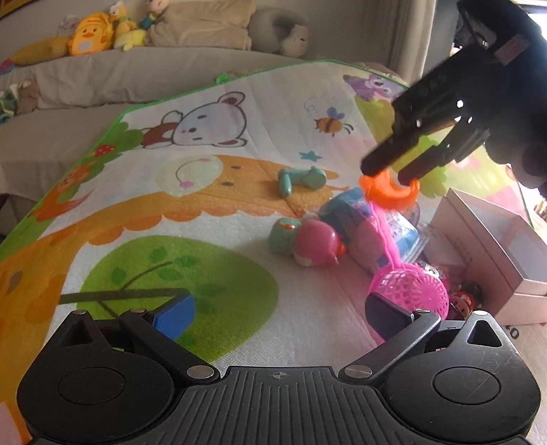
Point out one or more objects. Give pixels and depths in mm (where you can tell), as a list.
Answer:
- play mat (206, 222): 266 mm
- toy (390, 192)

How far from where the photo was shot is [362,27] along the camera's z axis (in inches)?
40.71

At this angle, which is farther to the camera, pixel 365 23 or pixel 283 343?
pixel 365 23

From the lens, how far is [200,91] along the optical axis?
0.639 m

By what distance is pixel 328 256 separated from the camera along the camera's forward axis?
22.7cm

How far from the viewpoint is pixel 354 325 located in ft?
0.633

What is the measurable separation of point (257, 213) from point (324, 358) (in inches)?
6.90

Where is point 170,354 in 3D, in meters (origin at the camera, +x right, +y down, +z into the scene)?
(-0.030, 0.038, 0.067)

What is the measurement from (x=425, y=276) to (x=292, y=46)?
121.0 centimetres

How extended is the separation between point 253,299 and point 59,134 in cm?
93.0

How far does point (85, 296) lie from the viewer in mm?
166

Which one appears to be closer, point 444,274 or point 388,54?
point 444,274

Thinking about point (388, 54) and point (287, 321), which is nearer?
point (287, 321)

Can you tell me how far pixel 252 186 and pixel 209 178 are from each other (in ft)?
0.190

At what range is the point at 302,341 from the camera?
17.4 centimetres

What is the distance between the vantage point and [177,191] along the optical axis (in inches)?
12.10

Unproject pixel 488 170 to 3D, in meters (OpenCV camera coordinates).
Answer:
(0.495, -0.125, 0.462)

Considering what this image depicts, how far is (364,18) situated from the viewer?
101.6 cm
